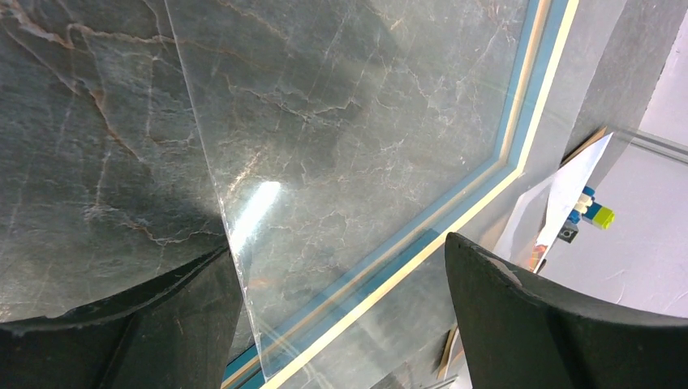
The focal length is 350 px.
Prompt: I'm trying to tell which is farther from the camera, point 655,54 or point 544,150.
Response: point 655,54

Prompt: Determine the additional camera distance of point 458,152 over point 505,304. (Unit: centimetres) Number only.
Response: 15.2

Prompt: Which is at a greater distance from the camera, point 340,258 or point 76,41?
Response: point 340,258

